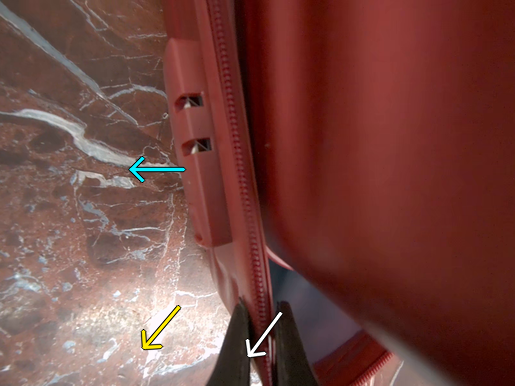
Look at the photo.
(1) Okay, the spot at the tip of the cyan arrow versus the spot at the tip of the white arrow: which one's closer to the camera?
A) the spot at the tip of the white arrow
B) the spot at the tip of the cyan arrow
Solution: A
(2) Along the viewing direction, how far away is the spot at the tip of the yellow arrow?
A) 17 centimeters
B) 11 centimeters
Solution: A
